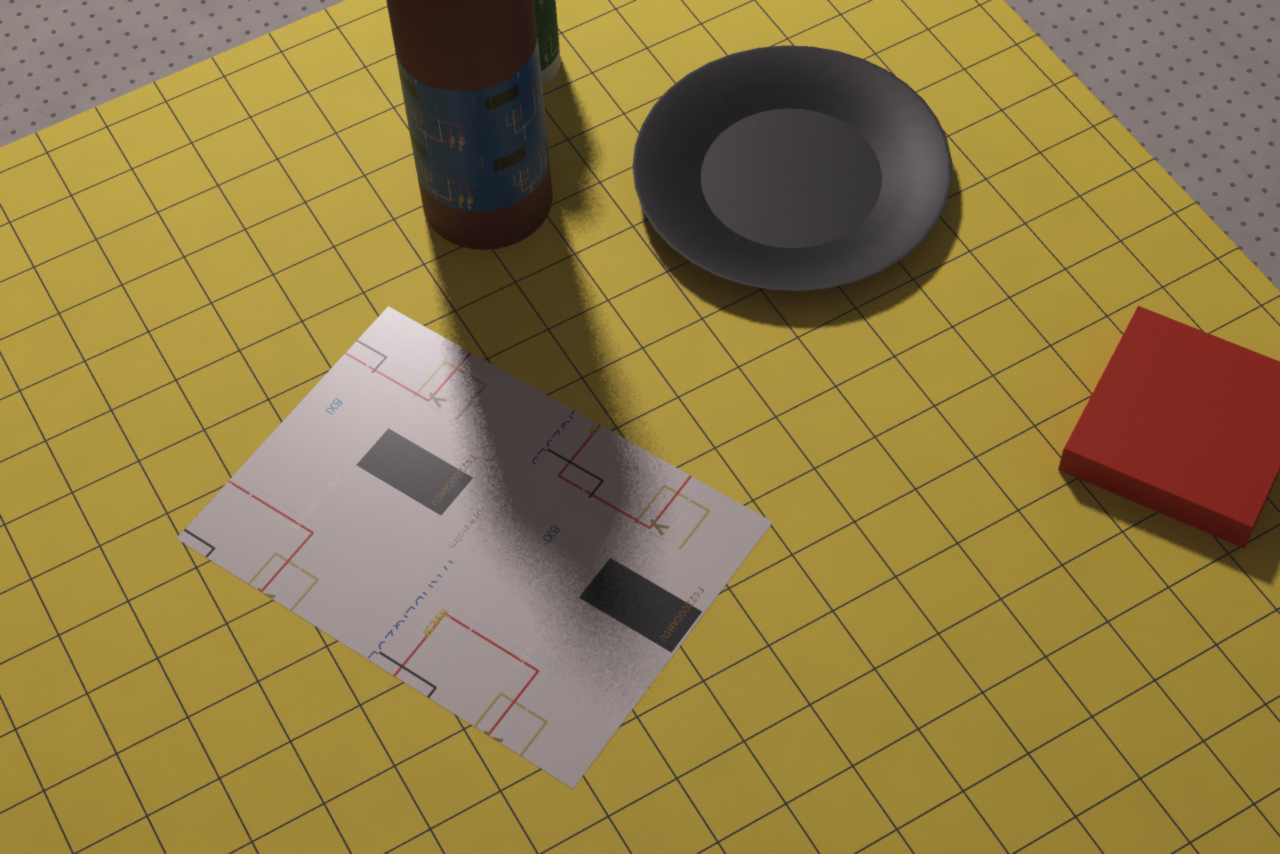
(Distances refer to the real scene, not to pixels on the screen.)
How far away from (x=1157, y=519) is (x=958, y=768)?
0.21 meters

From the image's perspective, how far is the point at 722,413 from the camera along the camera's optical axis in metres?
1.36

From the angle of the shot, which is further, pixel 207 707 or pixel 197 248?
pixel 197 248

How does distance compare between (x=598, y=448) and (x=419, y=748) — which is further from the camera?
(x=598, y=448)

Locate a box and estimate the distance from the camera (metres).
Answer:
(1183, 427), 1.312 metres

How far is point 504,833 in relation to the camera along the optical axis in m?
1.21

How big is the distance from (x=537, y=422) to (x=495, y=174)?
161 mm

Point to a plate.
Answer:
(792,168)

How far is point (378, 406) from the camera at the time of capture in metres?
1.37

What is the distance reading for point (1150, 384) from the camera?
1329 millimetres

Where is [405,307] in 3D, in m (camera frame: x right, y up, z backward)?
(-0.153, 0.078, -1.409)

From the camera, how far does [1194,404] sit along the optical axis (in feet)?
4.33

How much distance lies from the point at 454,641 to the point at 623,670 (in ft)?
0.33

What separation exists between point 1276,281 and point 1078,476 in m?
1.06

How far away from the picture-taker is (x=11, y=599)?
1297mm

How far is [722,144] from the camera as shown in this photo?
4.830 feet

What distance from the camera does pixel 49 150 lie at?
1.49 metres

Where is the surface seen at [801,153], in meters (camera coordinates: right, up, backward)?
(0.110, 0.186, -1.466)

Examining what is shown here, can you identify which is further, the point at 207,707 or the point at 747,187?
the point at 747,187
